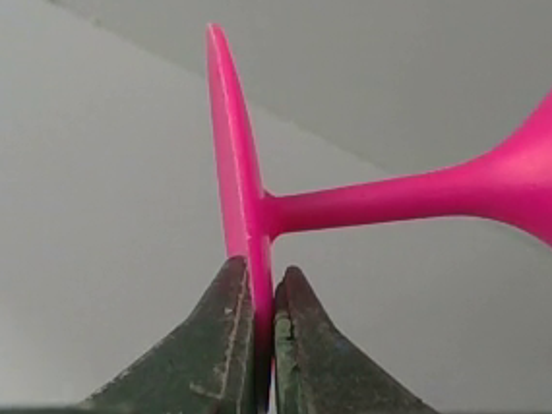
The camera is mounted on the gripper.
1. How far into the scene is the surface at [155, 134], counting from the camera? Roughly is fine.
around 47 cm
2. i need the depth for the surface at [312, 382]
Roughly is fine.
around 9 cm
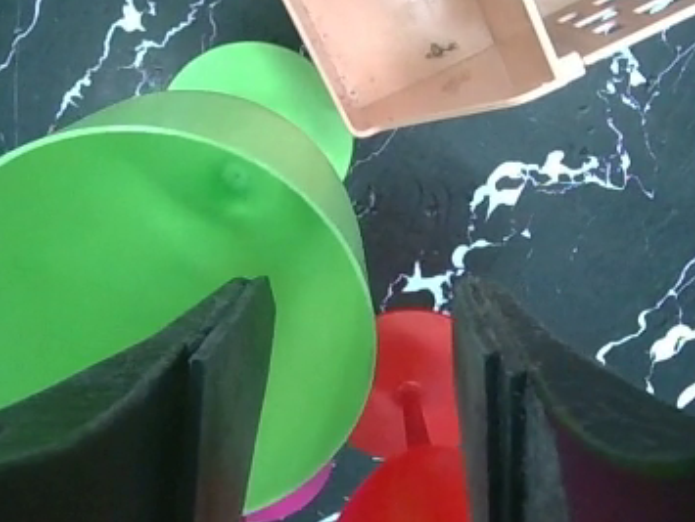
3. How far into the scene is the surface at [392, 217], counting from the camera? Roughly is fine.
around 31 cm
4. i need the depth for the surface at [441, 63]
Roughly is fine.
around 28 cm
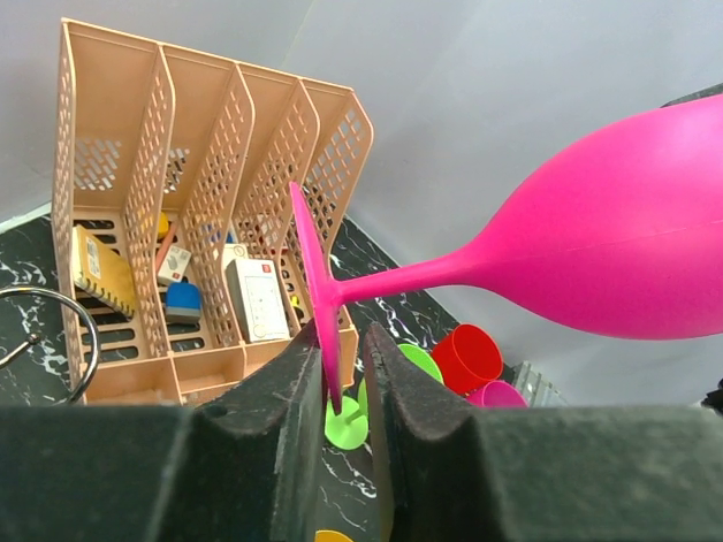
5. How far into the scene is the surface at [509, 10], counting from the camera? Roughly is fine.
around 65 cm
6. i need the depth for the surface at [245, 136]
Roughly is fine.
around 48 cm
